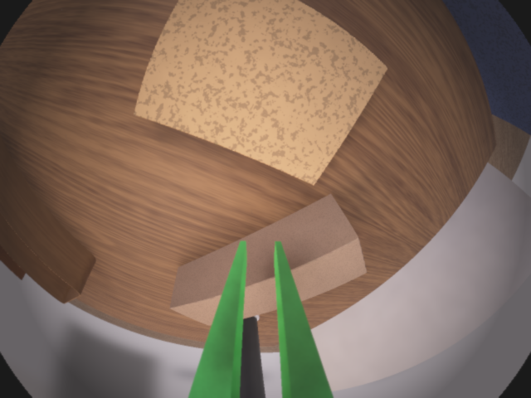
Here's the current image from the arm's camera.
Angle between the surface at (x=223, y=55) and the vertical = 90 degrees
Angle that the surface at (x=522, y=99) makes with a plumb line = 0 degrees
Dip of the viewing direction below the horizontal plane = 55 degrees
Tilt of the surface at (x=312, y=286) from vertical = 90 degrees
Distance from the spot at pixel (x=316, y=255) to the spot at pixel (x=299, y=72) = 6 inches
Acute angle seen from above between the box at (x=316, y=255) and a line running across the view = 30 degrees
